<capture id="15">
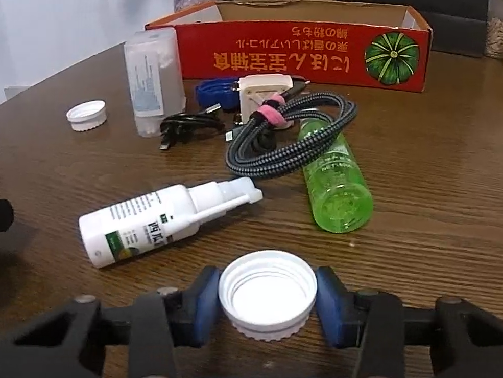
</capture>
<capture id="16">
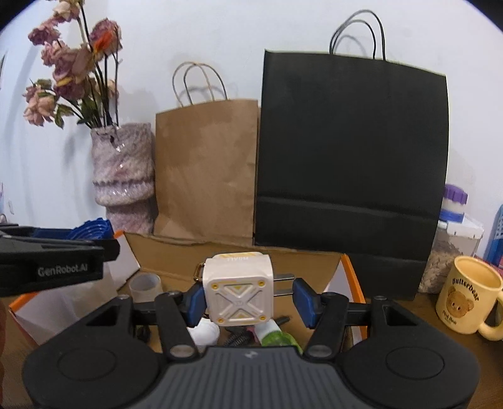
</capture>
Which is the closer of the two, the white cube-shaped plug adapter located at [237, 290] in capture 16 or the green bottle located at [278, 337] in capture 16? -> I'd say the white cube-shaped plug adapter.
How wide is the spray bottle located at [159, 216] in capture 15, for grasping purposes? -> Roughly 29 mm.
